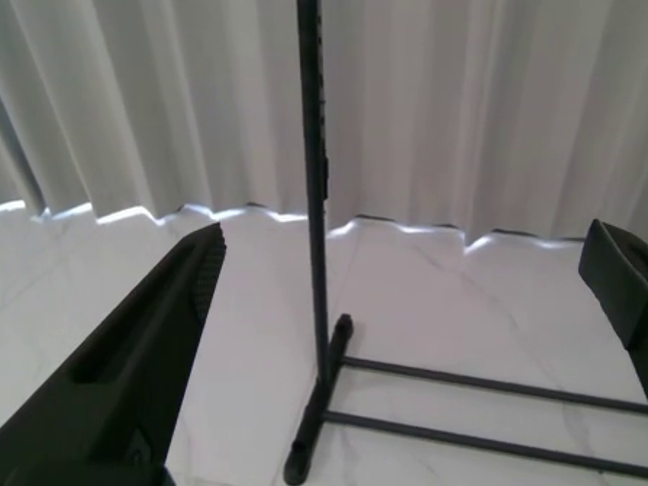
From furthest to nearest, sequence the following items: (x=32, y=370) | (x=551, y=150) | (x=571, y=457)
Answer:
(x=551, y=150) → (x=32, y=370) → (x=571, y=457)

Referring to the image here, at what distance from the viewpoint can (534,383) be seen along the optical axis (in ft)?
3.144

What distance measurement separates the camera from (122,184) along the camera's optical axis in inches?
61.53

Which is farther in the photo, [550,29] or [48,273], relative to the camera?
[48,273]

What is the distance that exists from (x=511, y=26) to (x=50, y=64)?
4.015 ft

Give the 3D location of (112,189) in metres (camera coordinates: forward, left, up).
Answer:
(1.561, 0.665, 0.169)

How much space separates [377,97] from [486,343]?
28.15 inches

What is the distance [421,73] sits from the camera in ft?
4.036

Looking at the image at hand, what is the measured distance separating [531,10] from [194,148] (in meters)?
1.025

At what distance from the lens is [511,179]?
133.8 centimetres

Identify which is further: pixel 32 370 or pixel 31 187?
pixel 31 187

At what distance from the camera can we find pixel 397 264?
4.324ft

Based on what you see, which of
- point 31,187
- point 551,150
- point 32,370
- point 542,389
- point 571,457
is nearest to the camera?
point 571,457

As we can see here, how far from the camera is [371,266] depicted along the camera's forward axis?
4.318ft

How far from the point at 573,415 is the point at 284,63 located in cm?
109.6

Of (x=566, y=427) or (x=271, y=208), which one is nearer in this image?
(x=566, y=427)

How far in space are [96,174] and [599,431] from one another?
150.9 cm

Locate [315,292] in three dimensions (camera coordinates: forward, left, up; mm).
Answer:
(783, 12, -82)

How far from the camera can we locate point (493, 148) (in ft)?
4.211

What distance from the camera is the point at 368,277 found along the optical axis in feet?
4.179

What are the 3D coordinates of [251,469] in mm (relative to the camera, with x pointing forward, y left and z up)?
(839, 126, -400)

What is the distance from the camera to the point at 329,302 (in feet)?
3.947

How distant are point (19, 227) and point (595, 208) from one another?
1.724m
